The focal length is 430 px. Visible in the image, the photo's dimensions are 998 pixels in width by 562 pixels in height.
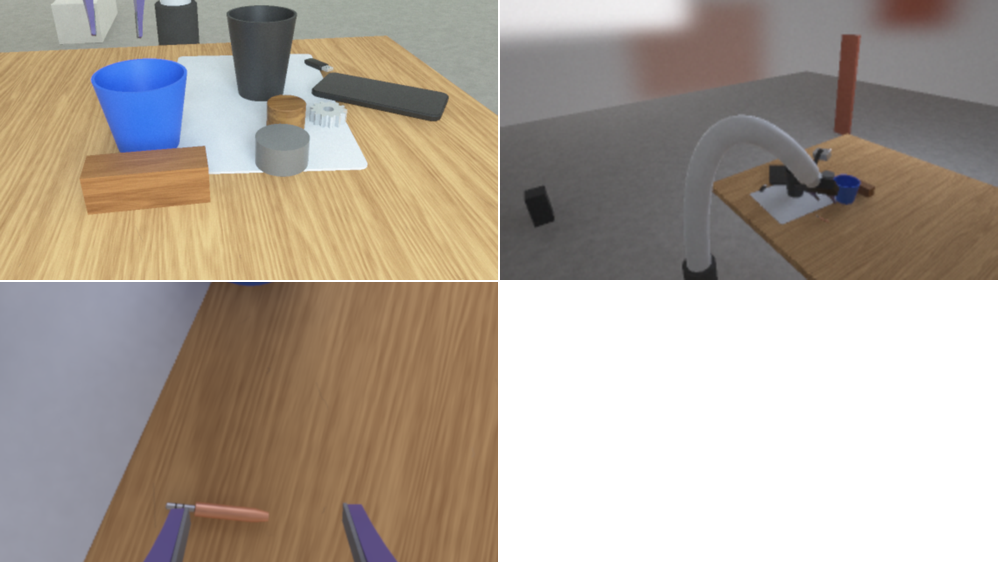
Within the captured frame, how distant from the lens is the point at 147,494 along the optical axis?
8.20 inches

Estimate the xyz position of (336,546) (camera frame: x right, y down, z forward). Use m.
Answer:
(0.044, 0.062, 0.217)

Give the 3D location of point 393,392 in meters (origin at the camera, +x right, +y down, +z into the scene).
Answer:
(0.078, -0.016, 0.236)

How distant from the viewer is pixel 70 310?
21.6cm

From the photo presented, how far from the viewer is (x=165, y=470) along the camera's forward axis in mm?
211

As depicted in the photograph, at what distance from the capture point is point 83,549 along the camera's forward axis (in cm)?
19.8

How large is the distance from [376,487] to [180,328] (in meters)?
0.130

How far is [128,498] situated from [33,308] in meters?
0.105

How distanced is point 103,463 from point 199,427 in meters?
0.049

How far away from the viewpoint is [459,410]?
24.0 centimetres

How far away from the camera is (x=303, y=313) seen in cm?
23.6

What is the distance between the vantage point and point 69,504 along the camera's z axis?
200 mm

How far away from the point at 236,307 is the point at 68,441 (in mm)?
109

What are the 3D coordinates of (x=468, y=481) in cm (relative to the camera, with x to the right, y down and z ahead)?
(11.7, 3.2, 23.4)

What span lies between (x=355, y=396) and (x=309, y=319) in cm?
4.9

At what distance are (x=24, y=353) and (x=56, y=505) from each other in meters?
0.075

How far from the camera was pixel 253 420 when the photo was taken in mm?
222

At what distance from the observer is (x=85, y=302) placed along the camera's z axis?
0.218m
